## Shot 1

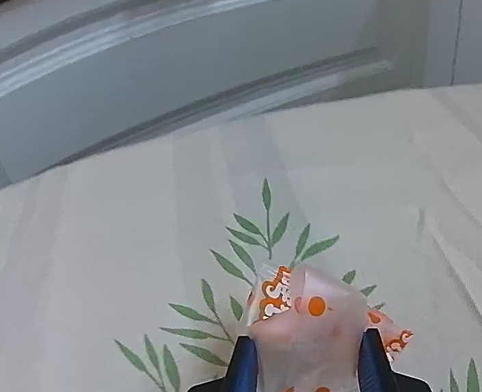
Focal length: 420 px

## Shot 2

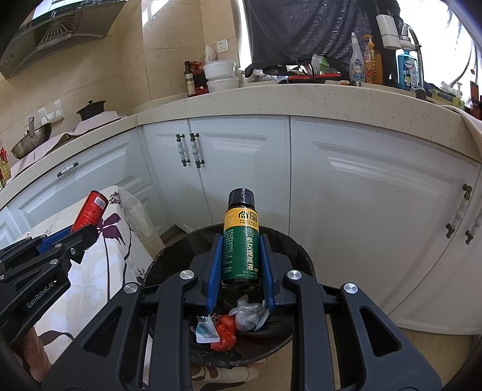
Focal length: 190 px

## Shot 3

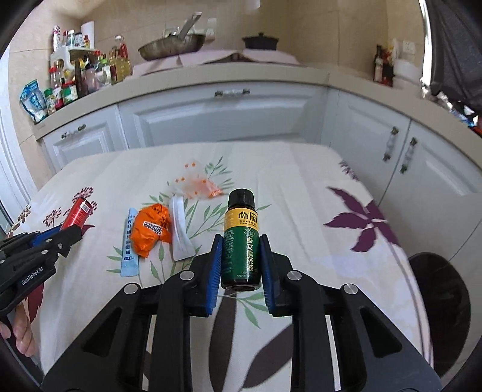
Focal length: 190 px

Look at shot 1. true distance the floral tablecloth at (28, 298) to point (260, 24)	18 inches
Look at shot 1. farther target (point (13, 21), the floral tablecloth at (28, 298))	point (13, 21)
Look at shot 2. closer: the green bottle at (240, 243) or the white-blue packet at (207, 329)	the green bottle
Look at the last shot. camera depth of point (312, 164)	13 inches
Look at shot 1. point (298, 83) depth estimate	24 inches
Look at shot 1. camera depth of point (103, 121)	20 inches
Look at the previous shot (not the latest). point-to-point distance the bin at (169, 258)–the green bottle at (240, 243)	11 inches
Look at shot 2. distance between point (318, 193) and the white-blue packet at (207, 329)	14 inches
